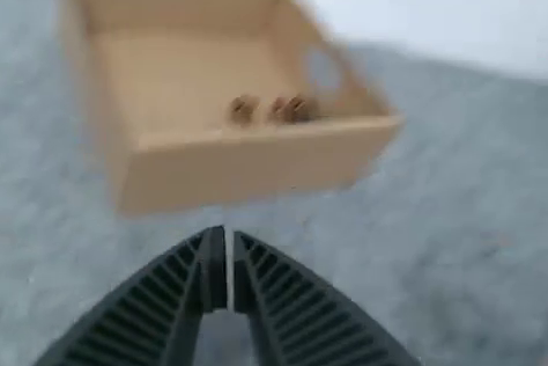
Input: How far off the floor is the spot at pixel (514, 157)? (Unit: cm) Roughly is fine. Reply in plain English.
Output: Its height is 0 cm.
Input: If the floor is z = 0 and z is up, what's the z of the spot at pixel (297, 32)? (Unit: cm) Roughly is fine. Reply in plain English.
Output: It's 3 cm up.
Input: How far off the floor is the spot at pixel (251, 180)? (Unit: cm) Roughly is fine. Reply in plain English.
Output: It's 2 cm up.
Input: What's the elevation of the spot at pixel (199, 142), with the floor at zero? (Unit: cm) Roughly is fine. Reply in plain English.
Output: It's 6 cm up.
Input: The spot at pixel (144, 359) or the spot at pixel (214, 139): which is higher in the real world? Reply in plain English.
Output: The spot at pixel (144, 359) is higher.
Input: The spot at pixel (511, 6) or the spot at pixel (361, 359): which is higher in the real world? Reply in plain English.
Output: It's the spot at pixel (361, 359).
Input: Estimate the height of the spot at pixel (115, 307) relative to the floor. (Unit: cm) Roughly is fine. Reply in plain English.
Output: It's 16 cm up.
